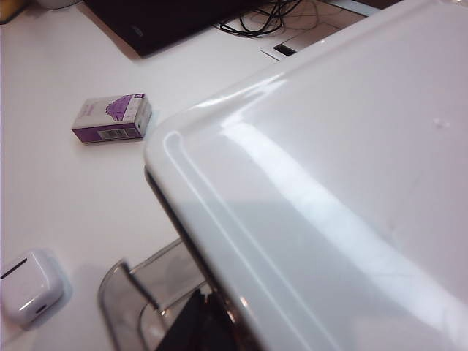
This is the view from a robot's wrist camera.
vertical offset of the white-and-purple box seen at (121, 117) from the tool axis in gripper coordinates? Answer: It's 5.5 centimeters down.
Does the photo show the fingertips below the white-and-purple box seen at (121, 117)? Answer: Yes.
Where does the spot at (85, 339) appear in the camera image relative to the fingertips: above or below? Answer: In the camera image, the spot at (85, 339) is below the fingertips.
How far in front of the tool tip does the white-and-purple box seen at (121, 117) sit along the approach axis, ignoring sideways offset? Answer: Close to 27.8 centimeters.
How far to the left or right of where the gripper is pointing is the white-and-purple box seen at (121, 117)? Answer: From here, 12.5 centimeters to the left.
